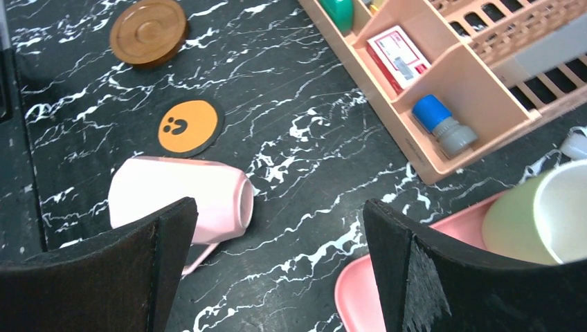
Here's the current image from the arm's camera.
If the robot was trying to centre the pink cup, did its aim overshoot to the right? Yes
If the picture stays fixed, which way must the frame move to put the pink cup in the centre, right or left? Left
